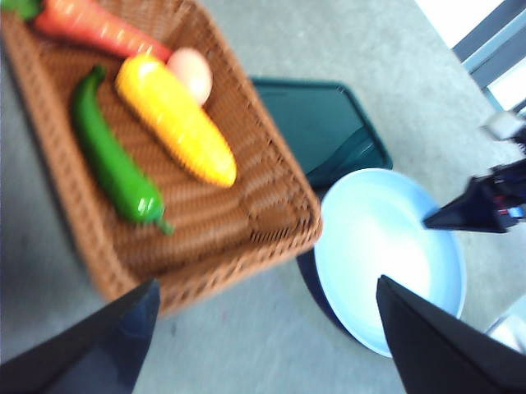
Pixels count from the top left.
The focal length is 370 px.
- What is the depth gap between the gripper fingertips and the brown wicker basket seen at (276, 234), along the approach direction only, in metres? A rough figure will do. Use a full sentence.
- Measured along the approach axis, the fingertips are short of the brown wicker basket seen at (276, 234) by 0.20 metres.
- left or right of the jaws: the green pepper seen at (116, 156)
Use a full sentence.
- Horizontally, the green pepper seen at (116, 156) is offset from the gripper to the left.
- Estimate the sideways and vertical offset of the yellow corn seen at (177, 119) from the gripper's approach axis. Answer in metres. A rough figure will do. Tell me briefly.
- Move the gripper 0.08 metres left and 0.02 metres up.
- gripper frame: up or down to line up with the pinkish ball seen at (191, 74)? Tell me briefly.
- Move up.
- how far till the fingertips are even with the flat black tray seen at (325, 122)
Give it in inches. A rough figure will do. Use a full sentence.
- Counting only the direction the gripper points, the flat black tray seen at (325, 122) is ahead of the jaw tips by 17 inches.
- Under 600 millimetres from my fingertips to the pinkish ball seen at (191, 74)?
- yes
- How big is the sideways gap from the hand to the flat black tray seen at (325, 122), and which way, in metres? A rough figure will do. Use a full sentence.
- The left/right gap between the gripper fingers and the flat black tray seen at (325, 122) measures 0.08 metres right.
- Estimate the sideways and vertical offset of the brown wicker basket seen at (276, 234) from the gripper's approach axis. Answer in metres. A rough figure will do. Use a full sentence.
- It's 0.01 metres right and 0.08 metres down in the gripper's frame.
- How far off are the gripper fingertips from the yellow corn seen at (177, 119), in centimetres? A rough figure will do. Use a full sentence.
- The yellow corn seen at (177, 119) sits 23 centimetres from the gripper's fingertips.
